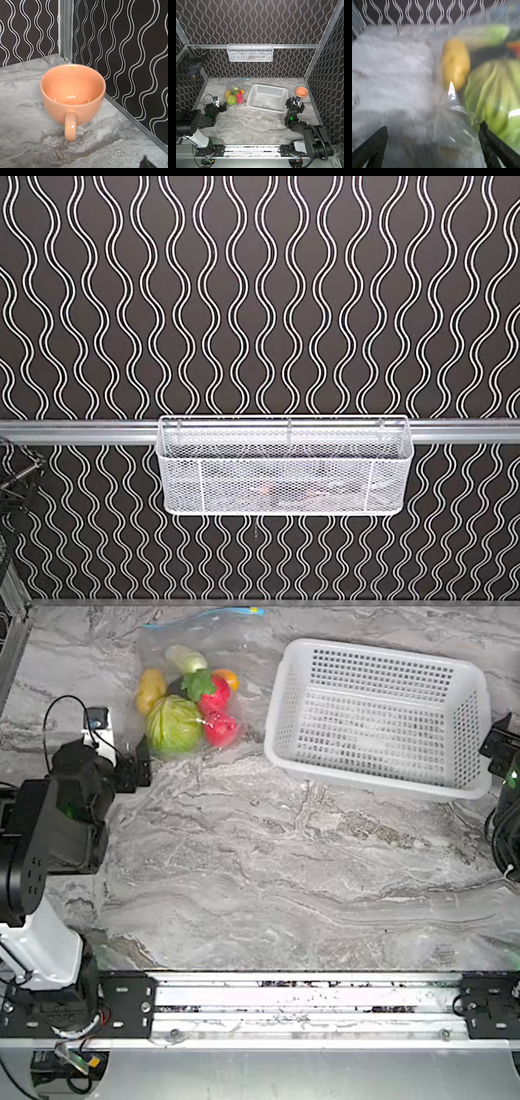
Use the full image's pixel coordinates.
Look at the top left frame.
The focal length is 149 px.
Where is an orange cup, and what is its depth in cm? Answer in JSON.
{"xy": [72, 90], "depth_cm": 33.0}
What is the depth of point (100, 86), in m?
0.280
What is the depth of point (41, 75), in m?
0.423
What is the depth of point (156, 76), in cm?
29.0
